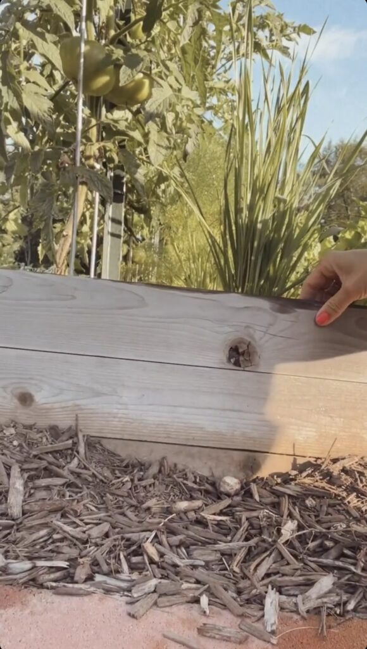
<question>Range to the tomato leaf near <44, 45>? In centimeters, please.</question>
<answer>Approx. 97 cm.</answer>
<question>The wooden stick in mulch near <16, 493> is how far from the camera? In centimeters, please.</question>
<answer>Approx. 85 cm.</answer>
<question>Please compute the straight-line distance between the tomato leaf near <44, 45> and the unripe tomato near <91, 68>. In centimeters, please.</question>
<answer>Approx. 7 cm.</answer>
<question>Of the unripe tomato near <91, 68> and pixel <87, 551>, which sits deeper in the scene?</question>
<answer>The unripe tomato near <91, 68>.</answer>
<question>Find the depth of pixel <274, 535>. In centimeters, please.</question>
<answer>Approx. 85 cm.</answer>
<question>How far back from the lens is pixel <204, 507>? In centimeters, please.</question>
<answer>Approx. 89 cm.</answer>
